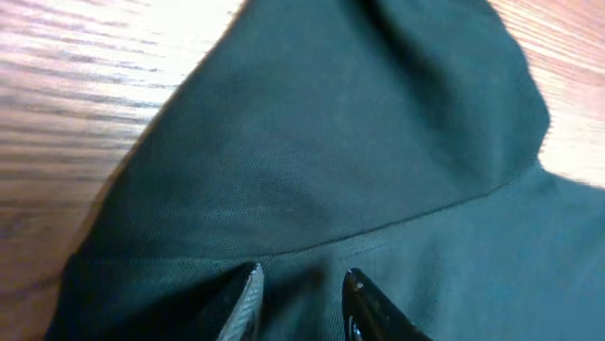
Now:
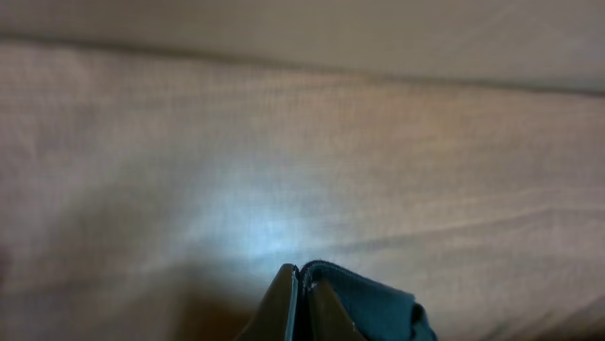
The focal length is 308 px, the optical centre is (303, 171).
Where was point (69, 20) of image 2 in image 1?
out of view
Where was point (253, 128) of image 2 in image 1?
out of view
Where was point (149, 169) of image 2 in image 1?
out of view
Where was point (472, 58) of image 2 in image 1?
out of view
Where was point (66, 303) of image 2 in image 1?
out of view
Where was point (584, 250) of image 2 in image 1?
out of view
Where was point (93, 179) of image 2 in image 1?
out of view
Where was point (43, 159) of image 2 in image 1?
out of view
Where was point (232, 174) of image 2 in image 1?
out of view
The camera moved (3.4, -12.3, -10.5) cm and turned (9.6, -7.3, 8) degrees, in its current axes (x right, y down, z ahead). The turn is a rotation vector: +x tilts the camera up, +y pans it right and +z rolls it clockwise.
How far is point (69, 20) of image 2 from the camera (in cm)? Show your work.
Same point in image 1: out of view, so can't triangulate
Depth ≈ 20.0 cm
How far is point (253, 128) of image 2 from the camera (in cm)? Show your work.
Same point in image 1: out of view, so can't triangulate
Depth ≈ 25.7 cm
